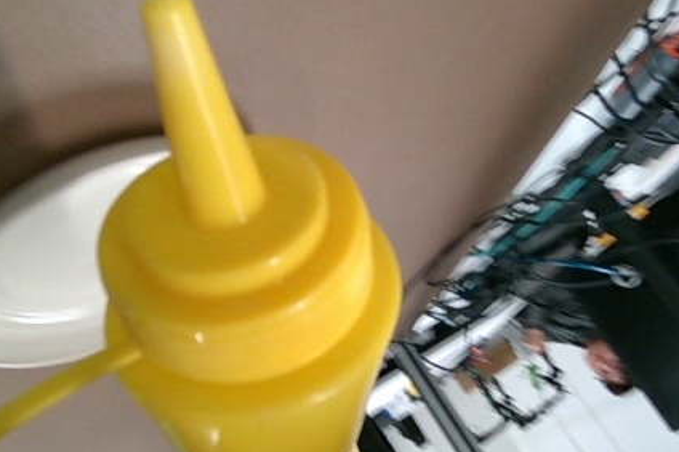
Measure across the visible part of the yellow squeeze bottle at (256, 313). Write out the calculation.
True span ≈ 3.9 cm
Edge pixels: (106, 285), (388, 338)
Span in the image = √((388 - 106)² + (338 - 285)²) = 287 px
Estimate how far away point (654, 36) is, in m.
0.57
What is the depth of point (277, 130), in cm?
36.8
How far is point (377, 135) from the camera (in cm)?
44.2
